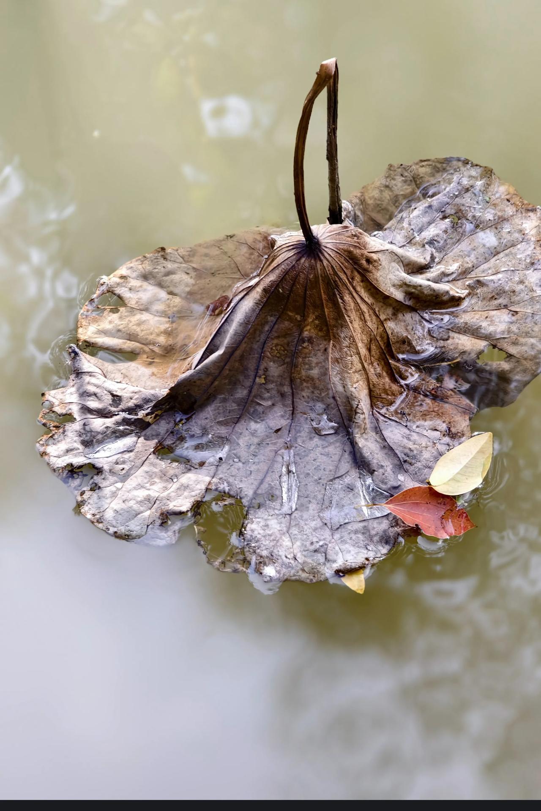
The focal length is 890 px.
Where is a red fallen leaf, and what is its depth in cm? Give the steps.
Position in the image: (430, 512)
Opposite edges: (390, 498), (473, 526)
Apparent size = √((473 − 390)² + (526 − 498)²) = 88 px
Real size ≈ 6.0 cm
Depth = focal length × real size ÷ apparent size = 890 × 6.0 ÷ 88 = 60.7 cm
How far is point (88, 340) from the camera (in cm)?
68.8
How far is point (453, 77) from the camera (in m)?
0.791
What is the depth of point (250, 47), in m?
0.813
